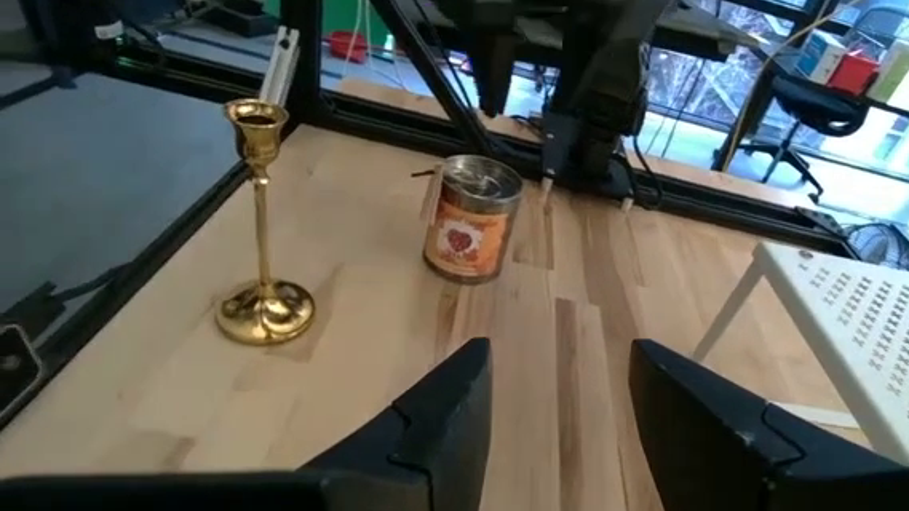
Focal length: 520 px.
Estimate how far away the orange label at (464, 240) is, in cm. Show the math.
Physical size ≈ 6.4 cm
Edge pixels: (429, 233), (500, 248)
Size in the image = √((500 - 429)² + (248 - 233)²) = 73 px
Distance from the camera = focal length · physical size / size in the image = 520 · 6.4 / 73 = 45.6 cm
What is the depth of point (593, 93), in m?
0.589
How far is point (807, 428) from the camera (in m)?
0.067
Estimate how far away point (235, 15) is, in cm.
288.2
